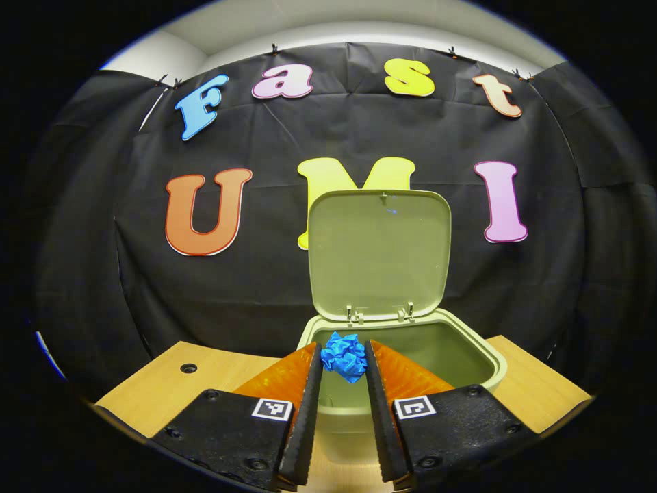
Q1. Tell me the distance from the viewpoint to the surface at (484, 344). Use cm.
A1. 15.6 cm

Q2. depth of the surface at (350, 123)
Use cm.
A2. 58.8 cm

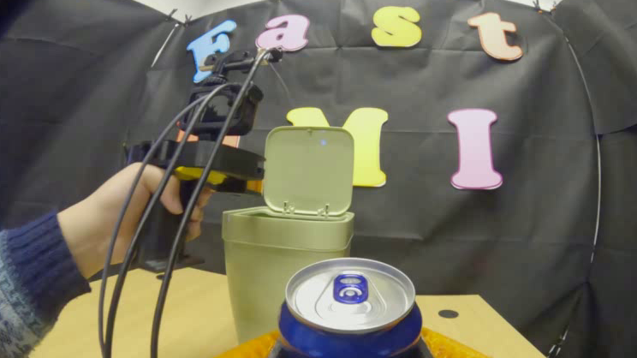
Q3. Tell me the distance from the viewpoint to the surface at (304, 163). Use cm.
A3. 58.5 cm

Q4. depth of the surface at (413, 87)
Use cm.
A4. 86.7 cm

